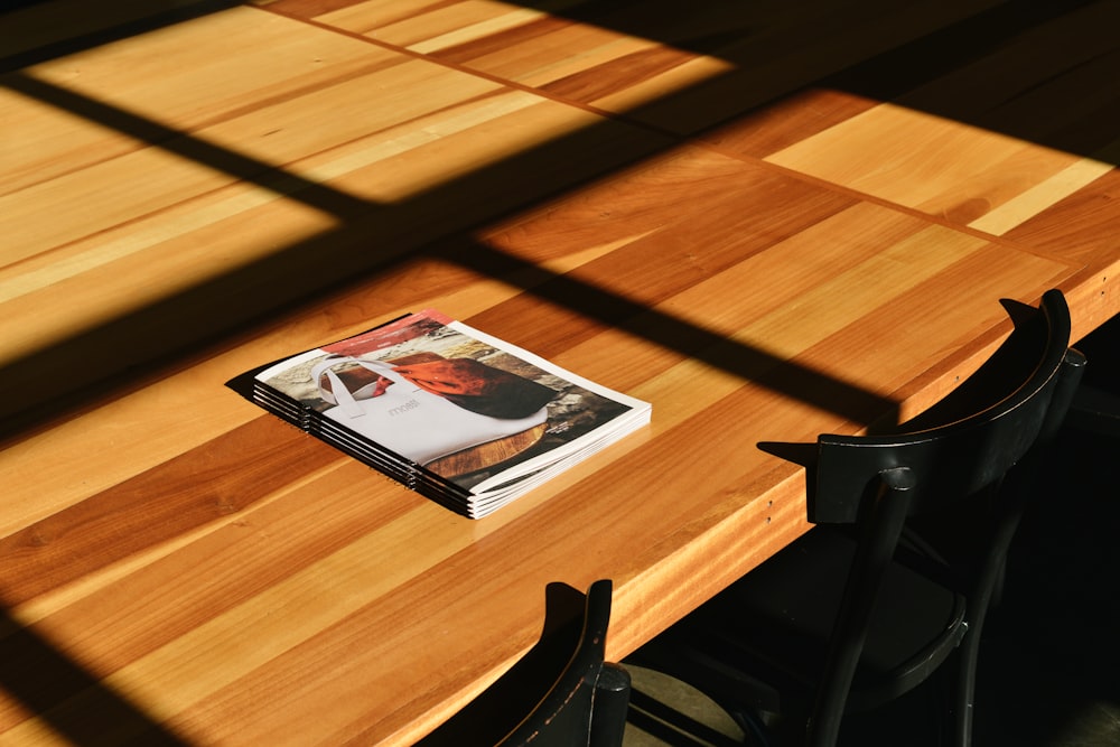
Tell me the distance from the camera to the chair seat at (805,618). Tell me briefly.
It's 2.12 m away.
What's the range from the camera to the magazine at (446,410)? Tell me briefly.
Around 1.89 m.
Please estimate how far the magazine at (446,410) lies from the chair seat at (805,618). Tell me briefly.
I'd say 0.46 m.
